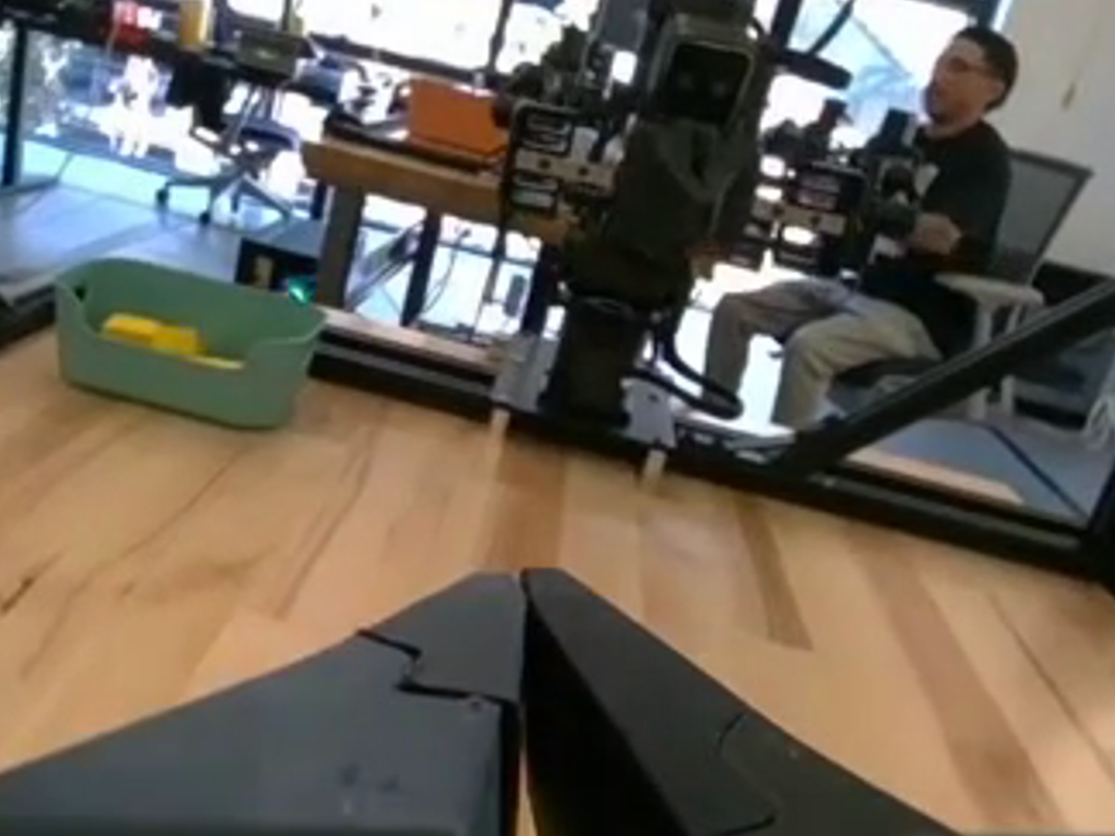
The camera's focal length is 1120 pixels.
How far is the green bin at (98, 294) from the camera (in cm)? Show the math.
Actual span ≈ 14.6 cm
Edge pixels: (60, 311), (304, 372)
Span in pixels = sqrt((304 - 60)^2 + (372 - 311)^2) = 252 px
Depth = focal length * actual span / span in pixels = 1120 * 14.6 / 252 = 64.9 cm
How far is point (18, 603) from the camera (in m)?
0.436
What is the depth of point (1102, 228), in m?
3.884
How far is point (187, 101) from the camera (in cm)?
427.1
